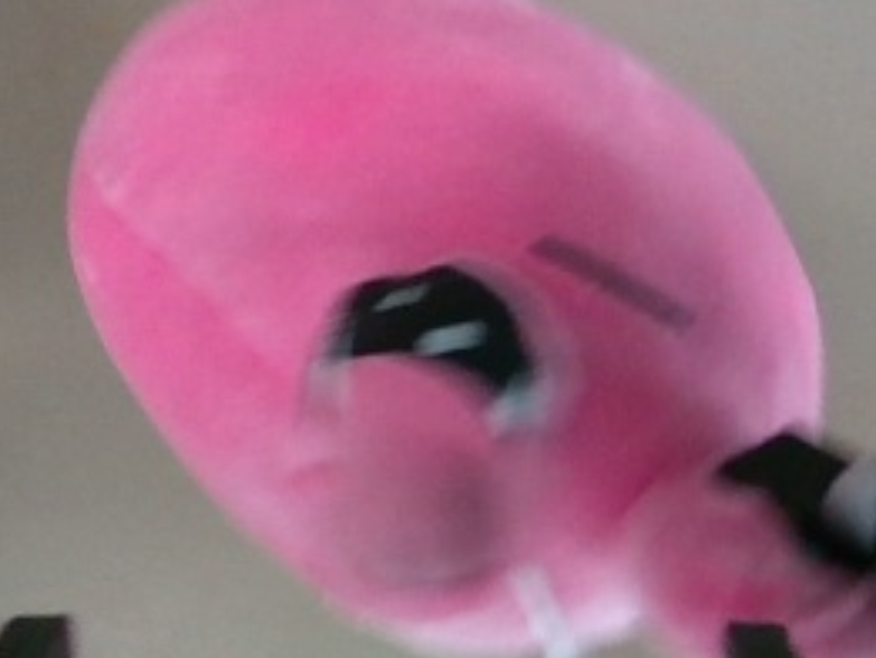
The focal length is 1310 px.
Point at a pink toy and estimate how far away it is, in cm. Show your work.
Pixel: (448, 293)
Endpoints: (318, 588), (715, 128)
Span in pixels = sqrt((715 - 318)^2 + (588 - 128)^2) = 608 px
Actual span: about 13.1 cm
Distance from the camera = focal length * actual span / span in pixels = 1310 * 13.1 / 608 = 28.2 cm
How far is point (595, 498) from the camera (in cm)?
26.1
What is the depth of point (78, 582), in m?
0.604
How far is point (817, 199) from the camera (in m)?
0.652
